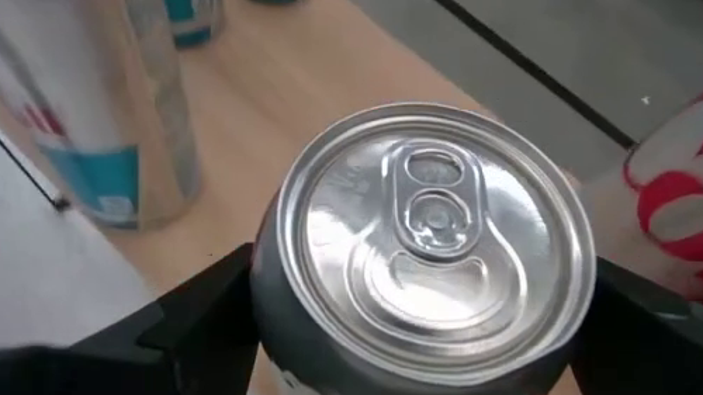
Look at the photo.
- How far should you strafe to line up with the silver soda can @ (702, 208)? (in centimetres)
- Right by 9.6 cm.
